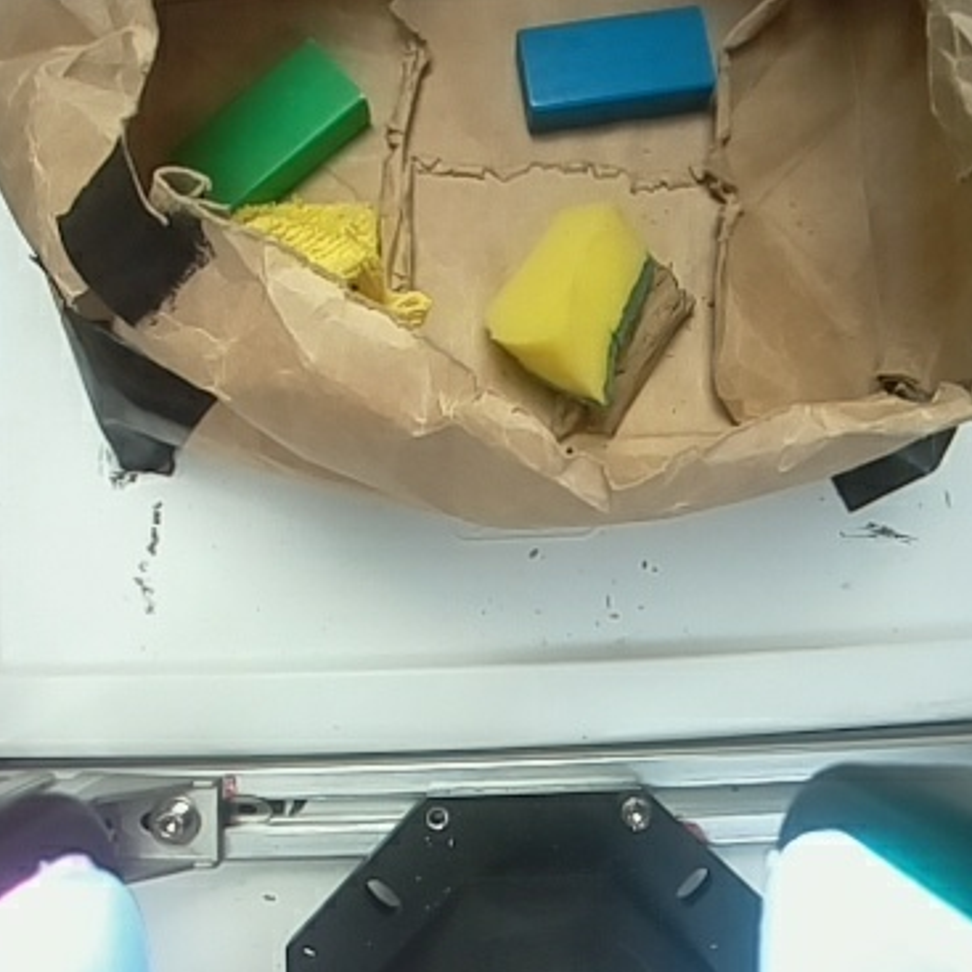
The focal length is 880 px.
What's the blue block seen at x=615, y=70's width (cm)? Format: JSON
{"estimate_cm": 3.4}
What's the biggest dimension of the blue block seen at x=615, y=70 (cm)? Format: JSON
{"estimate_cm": 6.3}
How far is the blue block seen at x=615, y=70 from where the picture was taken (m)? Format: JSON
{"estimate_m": 0.276}
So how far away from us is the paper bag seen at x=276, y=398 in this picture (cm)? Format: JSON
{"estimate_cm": 17.8}
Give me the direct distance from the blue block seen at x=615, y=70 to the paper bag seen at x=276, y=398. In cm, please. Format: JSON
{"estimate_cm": 18.1}
